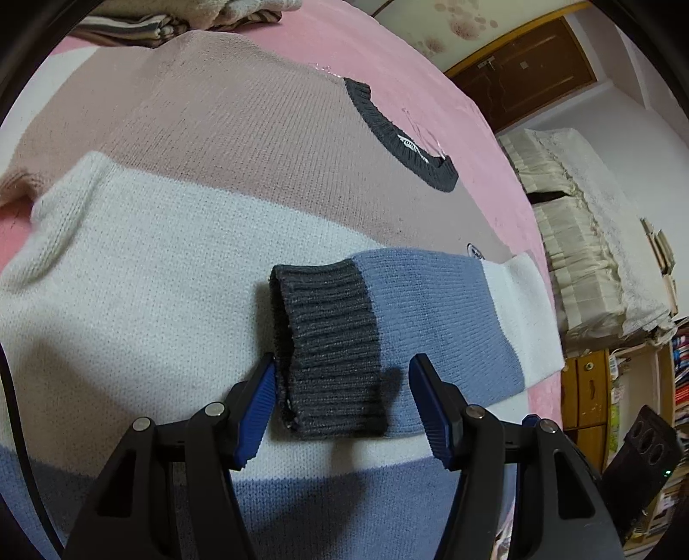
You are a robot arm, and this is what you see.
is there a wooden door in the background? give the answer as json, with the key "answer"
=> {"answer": "yes"}
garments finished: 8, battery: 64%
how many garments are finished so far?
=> 8 garments
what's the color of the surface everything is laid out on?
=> pink
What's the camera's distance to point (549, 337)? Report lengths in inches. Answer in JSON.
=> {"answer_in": 8.8}
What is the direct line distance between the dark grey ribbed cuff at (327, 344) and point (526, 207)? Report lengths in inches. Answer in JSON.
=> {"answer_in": 30.2}
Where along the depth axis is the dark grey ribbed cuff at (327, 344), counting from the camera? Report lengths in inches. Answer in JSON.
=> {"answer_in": 3.8}
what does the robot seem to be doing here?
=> it seems to be folding a sweater.
